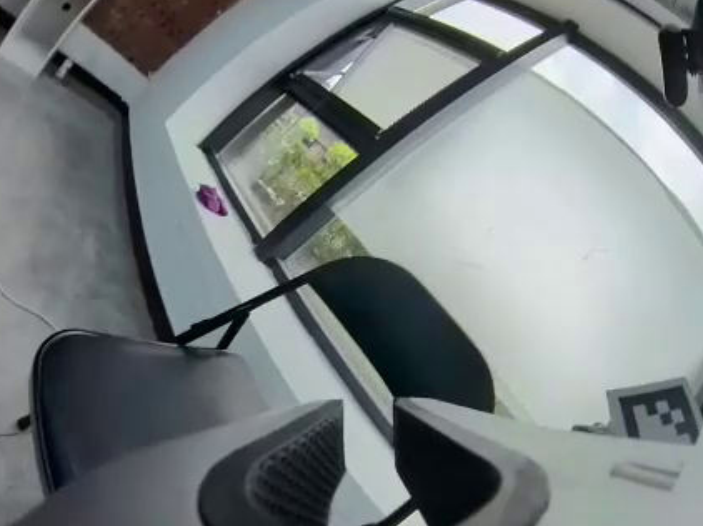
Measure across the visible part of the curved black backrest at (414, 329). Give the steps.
Actual size: about 16.4 cm
Opposite edges: (372, 362), (442, 309)
Size in the image = sqrt((442 - 372)^2 + (362 - 309)^2) = 88 px
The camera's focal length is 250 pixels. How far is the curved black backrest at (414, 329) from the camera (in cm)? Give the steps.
Distance = focal length * actual size / size in the image = 250 * 16.4 / 88 = 46.6 cm
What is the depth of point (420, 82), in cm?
108.7
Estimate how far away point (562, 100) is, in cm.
84.5
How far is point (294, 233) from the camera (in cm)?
94.0
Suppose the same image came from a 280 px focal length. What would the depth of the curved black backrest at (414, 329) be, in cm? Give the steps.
Distance = focal length * actual size / size in the image = 280 * 16.4 / 88 = 52.2 cm
